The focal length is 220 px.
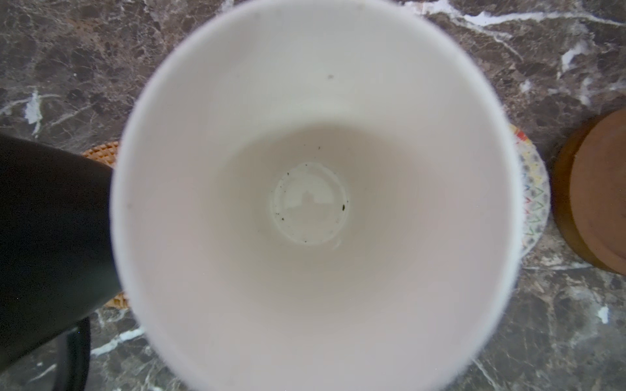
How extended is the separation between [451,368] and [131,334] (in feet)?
0.642

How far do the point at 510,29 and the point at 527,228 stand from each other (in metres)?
0.133

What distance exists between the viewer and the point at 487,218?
47 mm

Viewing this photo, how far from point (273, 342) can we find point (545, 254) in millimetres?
203

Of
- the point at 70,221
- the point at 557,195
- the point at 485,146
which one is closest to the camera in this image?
the point at 485,146

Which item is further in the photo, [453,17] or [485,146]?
[453,17]

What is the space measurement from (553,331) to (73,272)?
27.6 centimetres

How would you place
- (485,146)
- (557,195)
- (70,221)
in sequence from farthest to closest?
1. (557,195)
2. (70,221)
3. (485,146)

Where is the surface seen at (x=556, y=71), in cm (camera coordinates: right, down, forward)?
(18.1, -8.3, 15.7)

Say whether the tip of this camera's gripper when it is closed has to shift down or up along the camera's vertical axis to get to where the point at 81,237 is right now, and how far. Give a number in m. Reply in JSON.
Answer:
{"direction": "up", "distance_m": 0.036}

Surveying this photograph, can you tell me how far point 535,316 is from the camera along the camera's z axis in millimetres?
154

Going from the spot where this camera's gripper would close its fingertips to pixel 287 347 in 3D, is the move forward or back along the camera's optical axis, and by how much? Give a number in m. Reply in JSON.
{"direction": "back", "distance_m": 0.037}

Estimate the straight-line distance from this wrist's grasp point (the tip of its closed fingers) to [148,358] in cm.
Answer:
13.6

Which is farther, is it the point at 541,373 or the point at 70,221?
the point at 541,373

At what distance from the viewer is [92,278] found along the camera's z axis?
87mm

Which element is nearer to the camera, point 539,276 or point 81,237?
point 81,237

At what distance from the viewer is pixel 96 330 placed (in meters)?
0.153

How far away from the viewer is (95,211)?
87mm

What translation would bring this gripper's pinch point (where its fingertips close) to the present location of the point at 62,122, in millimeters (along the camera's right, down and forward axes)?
(-171, -99, 61)

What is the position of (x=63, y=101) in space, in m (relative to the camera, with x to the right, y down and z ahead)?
(-0.171, -0.062, 0.155)

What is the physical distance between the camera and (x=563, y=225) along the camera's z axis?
0.152 m

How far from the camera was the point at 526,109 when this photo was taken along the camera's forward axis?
156 mm

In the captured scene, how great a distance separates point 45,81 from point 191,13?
11.3 centimetres

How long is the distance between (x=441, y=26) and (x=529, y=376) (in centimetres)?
23.9

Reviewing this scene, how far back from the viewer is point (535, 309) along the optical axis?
0.154 meters

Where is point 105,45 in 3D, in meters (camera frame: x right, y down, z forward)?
(-0.142, -0.100, 0.156)

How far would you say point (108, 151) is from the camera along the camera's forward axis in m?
0.149
